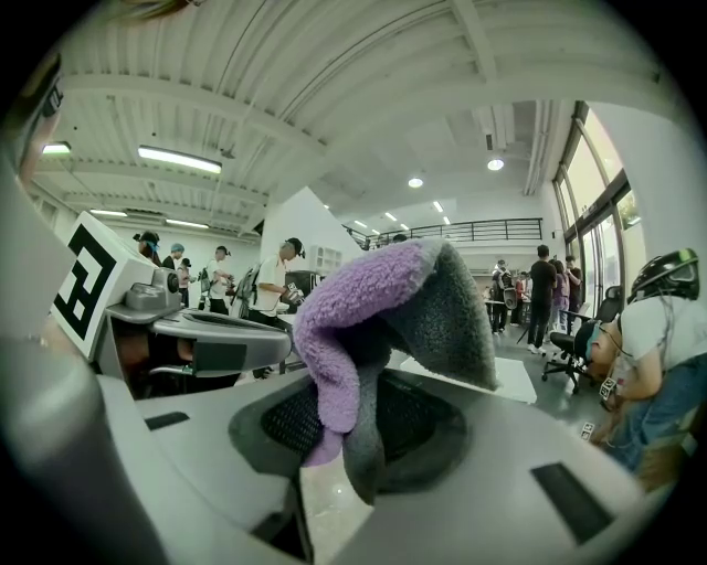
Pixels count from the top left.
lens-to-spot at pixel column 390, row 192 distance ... 528cm
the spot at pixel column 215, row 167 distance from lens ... 146cm
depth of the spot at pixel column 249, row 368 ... 10cm
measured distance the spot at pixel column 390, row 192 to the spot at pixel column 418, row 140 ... 223cm
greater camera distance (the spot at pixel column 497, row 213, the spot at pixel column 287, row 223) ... the spot at pixel column 497, row 213
